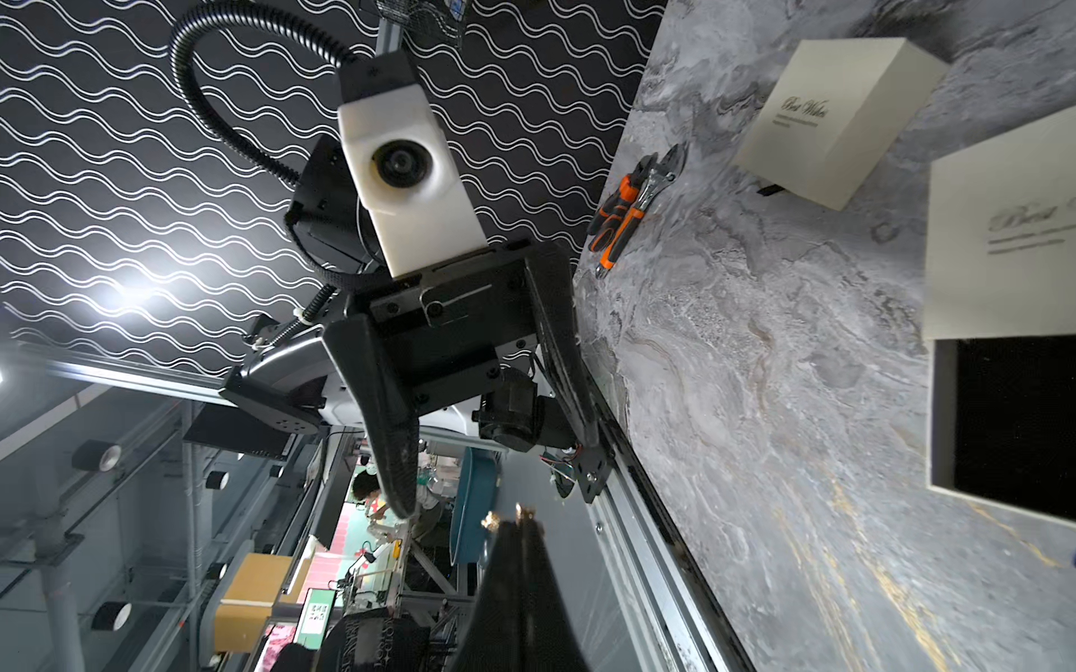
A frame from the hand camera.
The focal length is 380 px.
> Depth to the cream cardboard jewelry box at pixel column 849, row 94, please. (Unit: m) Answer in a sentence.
The depth of the cream cardboard jewelry box at pixel column 849, row 94 is 0.22 m.
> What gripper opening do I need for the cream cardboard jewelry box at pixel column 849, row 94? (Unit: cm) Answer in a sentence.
The real width of the cream cardboard jewelry box at pixel column 849, row 94 is roughly 8 cm.
